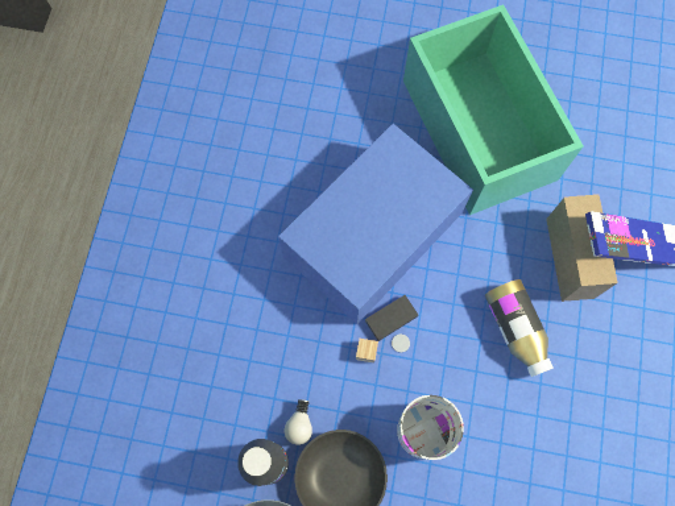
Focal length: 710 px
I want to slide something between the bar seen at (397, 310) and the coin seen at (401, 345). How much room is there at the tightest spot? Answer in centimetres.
roughly 0.6 cm
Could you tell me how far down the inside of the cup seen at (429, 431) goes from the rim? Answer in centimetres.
roughly 7.9 cm
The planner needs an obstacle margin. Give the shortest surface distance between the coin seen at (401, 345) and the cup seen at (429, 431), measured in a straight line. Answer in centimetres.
roughly 7.0 cm
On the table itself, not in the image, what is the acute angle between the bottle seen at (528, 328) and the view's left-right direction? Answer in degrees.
roughly 69 deg
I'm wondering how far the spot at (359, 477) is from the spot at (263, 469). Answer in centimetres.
roughly 17.0 cm
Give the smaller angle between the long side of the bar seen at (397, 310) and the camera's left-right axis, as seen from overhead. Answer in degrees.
roughly 32 deg
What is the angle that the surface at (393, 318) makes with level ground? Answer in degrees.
roughly 0 deg
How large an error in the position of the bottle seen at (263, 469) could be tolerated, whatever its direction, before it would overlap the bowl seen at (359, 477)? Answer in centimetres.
roughly 1.1 cm
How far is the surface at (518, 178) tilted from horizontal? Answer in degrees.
roughly 89 deg
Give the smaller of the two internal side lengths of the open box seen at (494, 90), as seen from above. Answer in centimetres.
roughly 12.3 cm
